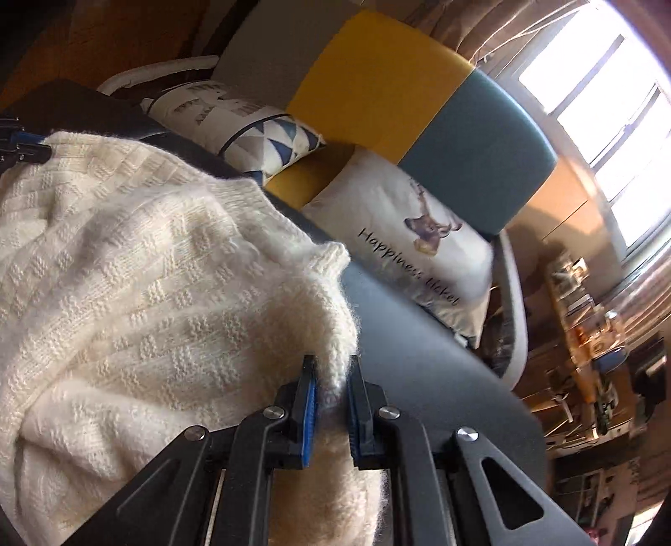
> Depth estimate for the table near (x=420, y=361), please. Answer in inches.
10.6 inches.
> Could you estimate how far the spot at (x=384, y=166) is from the camera? Answer in inches.
23.2 inches.
> between the spot at (x=357, y=422) and the spot at (x=356, y=243) which is further from camera
The spot at (x=356, y=243).
> What distance separates the spot at (x=533, y=343) from the camera? Answer in inches.
39.6 inches.
> Ranking the spot at (x=235, y=88) and the spot at (x=280, y=225) by distance from the camera, which comes out farther?
The spot at (x=235, y=88).
> please estimate depth for the spot at (x=465, y=207)
Answer in inches.
26.0 inches.
